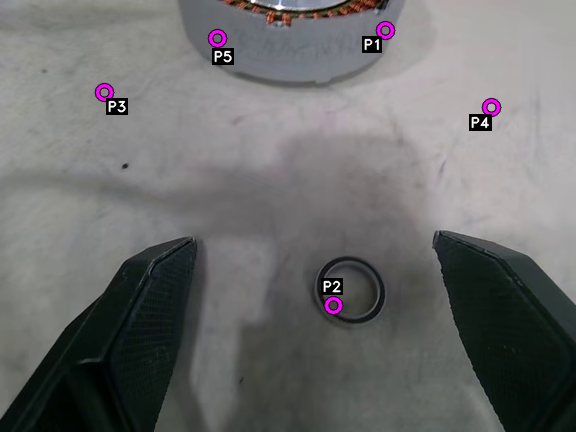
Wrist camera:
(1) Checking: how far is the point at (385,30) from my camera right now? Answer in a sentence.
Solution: The z-distance from the camera to the point at (385,30) is 13.1 cm.
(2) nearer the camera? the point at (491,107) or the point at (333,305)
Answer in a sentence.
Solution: Of the point at (491,107) and the point at (333,305), the one in front from the camera's view is the point at (333,305).
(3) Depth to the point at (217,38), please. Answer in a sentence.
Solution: In this image, the depth of the point at (217,38) is roughly 12.8 cm.
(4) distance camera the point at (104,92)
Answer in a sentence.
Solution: From the viewpoint of this photo, the point at (104,92) is 13.6 cm away.
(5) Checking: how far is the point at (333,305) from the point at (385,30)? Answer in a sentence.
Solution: The Euclidean distance from the point at (333,305) to the point at (385,30) measures 10.2 cm.
